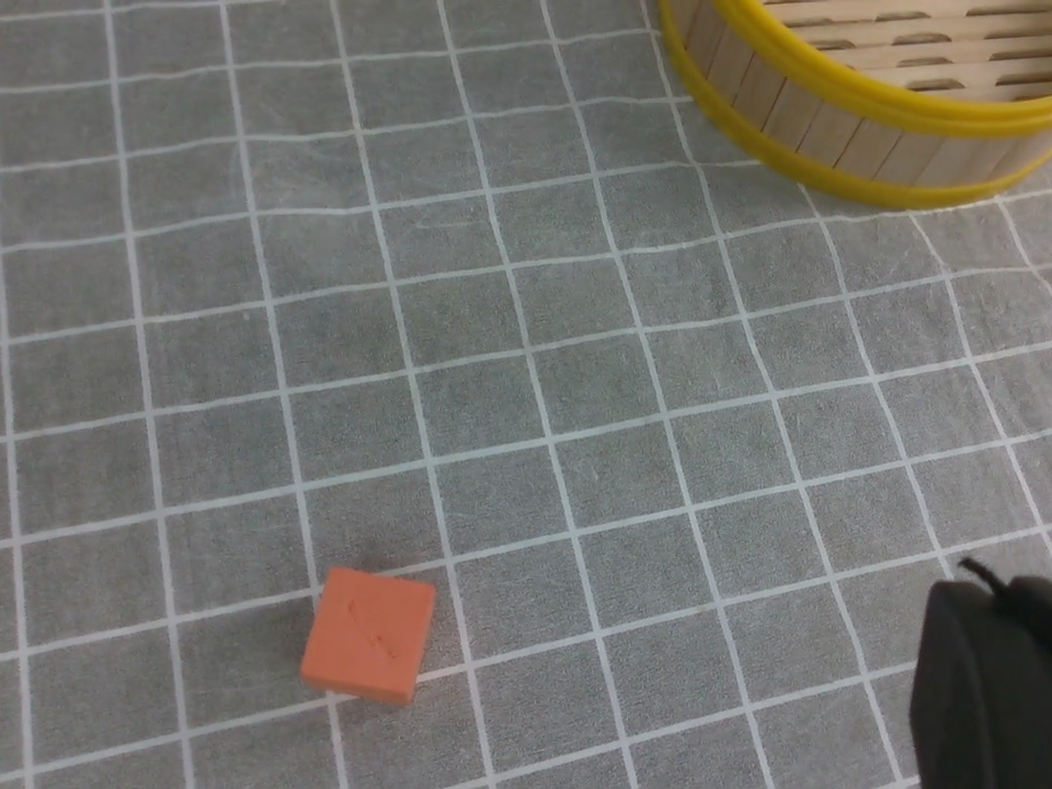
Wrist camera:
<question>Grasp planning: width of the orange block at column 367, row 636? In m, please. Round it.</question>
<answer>0.04 m or so.</answer>
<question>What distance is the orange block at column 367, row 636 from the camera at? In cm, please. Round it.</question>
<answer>Somewhere near 32 cm.</answer>
